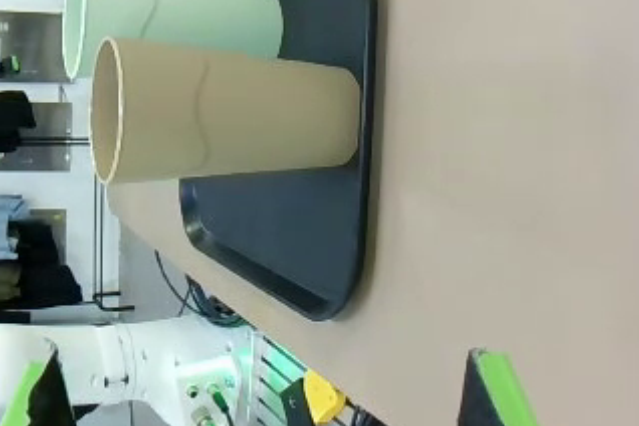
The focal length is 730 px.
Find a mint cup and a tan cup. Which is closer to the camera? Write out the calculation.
Mint cup: at (177, 15), depth ≈ 51.0 cm
Tan cup: at (226, 121), depth ≈ 40.8 cm
Comparison: 40.8 < 51.0
Closer: tan cup
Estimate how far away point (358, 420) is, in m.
0.701
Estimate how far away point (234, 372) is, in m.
0.966
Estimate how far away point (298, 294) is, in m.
0.522
